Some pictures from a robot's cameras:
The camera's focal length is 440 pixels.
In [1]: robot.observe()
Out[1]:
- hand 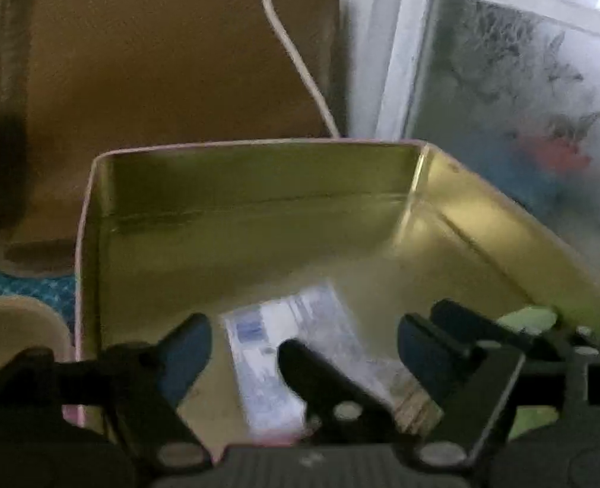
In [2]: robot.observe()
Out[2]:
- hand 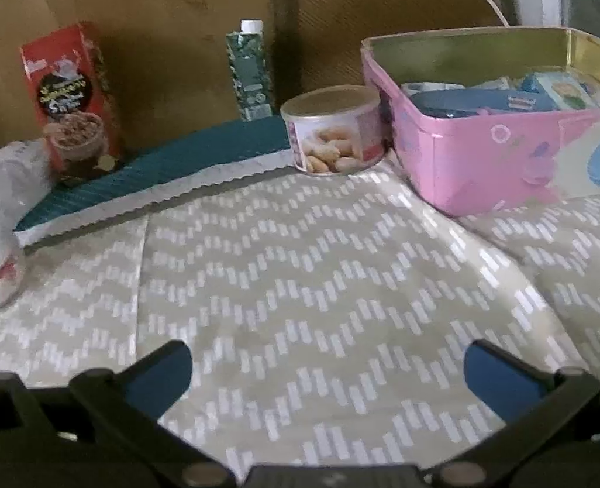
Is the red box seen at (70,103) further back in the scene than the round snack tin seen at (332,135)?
yep
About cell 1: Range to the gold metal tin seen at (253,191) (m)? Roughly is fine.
Estimated at 0.37 m.
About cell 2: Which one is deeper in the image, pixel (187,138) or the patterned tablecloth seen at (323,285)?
pixel (187,138)
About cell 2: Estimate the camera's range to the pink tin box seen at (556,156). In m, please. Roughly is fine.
Its depth is about 0.24 m.
